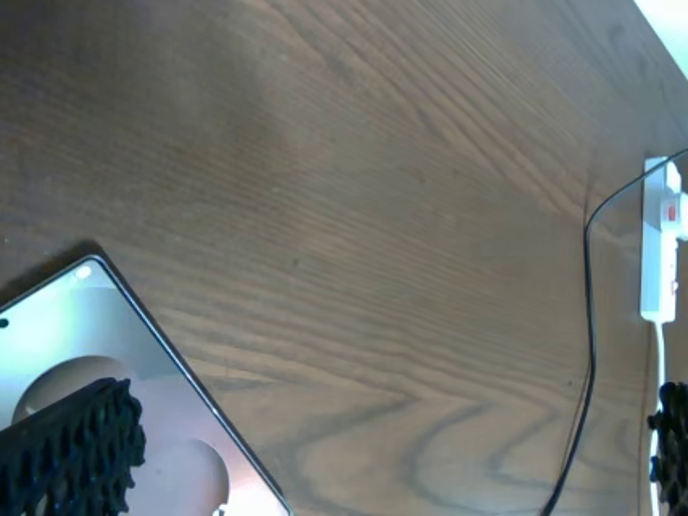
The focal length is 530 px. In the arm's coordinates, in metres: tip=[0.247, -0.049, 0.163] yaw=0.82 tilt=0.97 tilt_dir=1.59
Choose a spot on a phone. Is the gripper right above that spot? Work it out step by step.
Phone: at (34, 337)
Going straight down, the gripper lands at: (105, 354)
Gap right in the image ≈ -0.025 m
Gap up in the image ≈ 0.007 m
Image right, in the arm's axes = (cos(yaw), sin(yaw)) = (cos(0.82), sin(0.82)) = (0.682, 0.731)
Image up, in the arm's axes = (-sin(yaw), cos(yaw)) = (-0.731, 0.682)
Move = gap right · image right + gap up · image up = -0.025 · (0.682, 0.731) + 0.007 · (-0.731, 0.682) = (-0.022, -0.014) m
New position = tip + move = (0.247, -0.049) + (-0.022, -0.014) = (0.225, -0.063) m
Distance to move = √((-0.022)² + (-0.014)²) = 0.026 m
Lined up (within 0.02 m)? 0.026 ≥ 0.02, so no
